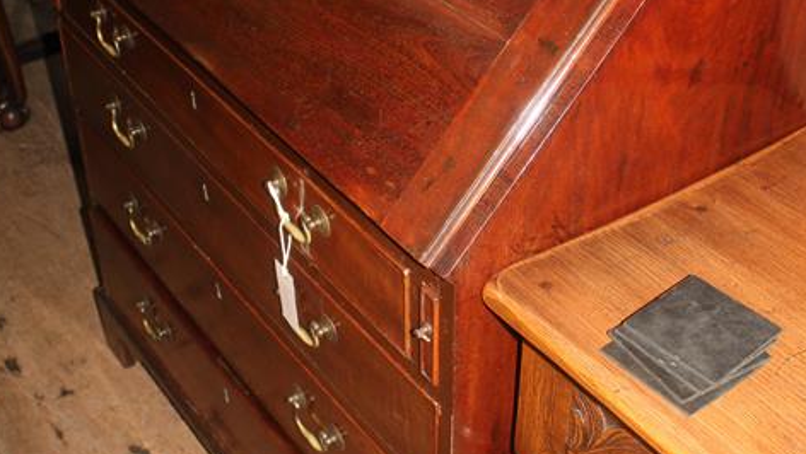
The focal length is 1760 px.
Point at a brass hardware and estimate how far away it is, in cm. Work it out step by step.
Pixel: (304, 214)
Edge pixels: (274, 173), (315, 234)
Size in the image = sqrt((315 - 274)**2 + (234 - 173)**2) = 73 px
Real size ~ 8.7 cm
Distance from the camera = focal length * real size / size in the image = 1760 * 8.7 / 73 = 209.8 cm
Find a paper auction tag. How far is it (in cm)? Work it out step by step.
Pixel: (287, 296)
Edge pixels: (279, 261), (294, 330)
Size in the image = sqrt((294 - 279)**2 + (330 - 261)**2) = 71 px
Real size ~ 8.6 cm
Distance from the camera = focal length * real size / size in the image = 1760 * 8.6 / 71 = 213.2 cm
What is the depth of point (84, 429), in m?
2.983
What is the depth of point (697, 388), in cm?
171.4
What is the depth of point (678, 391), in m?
1.712
